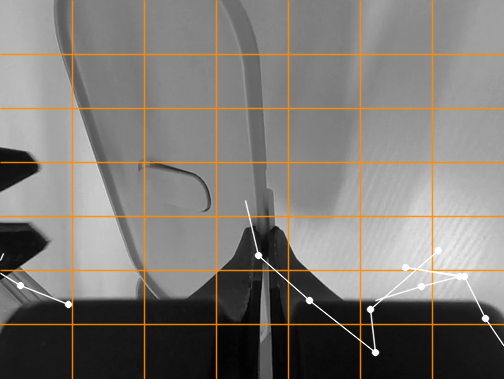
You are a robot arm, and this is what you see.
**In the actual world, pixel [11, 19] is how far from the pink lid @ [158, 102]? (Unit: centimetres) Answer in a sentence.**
I get 36.5 cm.

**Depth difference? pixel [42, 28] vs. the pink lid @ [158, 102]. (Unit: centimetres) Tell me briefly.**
Looks like 22.0 cm.

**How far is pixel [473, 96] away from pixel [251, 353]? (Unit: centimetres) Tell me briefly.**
Around 17.6 cm.

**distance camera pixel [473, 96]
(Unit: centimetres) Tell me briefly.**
Looks like 17.1 cm.

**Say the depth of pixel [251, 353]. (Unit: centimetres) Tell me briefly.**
5.6 cm from the camera.

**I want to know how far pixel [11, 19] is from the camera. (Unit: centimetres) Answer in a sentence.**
Its depth is about 39.3 cm.

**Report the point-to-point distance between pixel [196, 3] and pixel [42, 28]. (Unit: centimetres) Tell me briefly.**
About 33.6 cm, straight-line.

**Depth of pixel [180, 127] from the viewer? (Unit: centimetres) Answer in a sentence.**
I'd estimate 14.3 cm.

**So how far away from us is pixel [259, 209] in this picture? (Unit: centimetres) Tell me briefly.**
13.6 cm.

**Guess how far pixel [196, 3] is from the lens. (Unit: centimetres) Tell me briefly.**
Approximately 11.0 cm.

